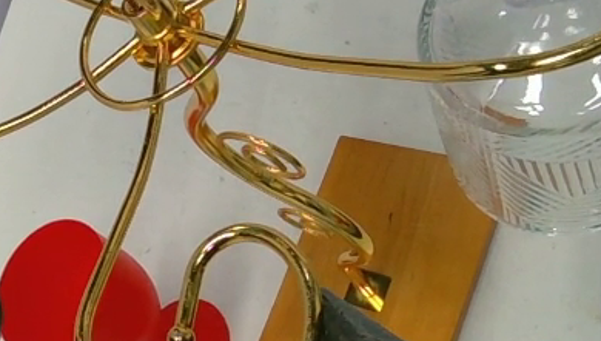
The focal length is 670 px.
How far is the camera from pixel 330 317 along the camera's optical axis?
122 millimetres

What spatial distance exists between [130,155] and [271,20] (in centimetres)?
17.5

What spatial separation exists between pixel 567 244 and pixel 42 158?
462 millimetres

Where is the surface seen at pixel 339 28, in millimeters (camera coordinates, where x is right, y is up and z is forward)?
(29, 117, 583)

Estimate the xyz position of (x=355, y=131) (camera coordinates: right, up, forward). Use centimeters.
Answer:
(3.9, 2.9, 53.7)

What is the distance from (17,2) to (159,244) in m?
0.390

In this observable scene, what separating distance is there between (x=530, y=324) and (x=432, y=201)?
98 mm

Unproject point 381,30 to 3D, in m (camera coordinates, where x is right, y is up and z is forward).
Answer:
(0.061, 0.112, 0.568)

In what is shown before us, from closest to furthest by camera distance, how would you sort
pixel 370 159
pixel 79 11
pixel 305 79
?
pixel 370 159 < pixel 305 79 < pixel 79 11

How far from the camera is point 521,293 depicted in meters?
0.450

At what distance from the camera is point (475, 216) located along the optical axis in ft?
1.510

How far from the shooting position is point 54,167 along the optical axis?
62.5 cm

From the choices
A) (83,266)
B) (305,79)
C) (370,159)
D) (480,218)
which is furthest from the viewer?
(305,79)

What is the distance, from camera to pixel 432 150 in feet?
1.670

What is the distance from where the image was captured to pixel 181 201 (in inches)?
22.11

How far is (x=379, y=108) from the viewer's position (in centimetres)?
53.8

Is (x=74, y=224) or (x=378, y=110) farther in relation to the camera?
(x=378, y=110)

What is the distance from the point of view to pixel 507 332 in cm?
44.1

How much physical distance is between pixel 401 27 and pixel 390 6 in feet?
0.074

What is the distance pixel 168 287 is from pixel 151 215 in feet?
0.230

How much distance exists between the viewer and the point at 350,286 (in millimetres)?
464

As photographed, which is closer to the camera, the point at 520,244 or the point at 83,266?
the point at 83,266

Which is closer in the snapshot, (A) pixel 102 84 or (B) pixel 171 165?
(B) pixel 171 165
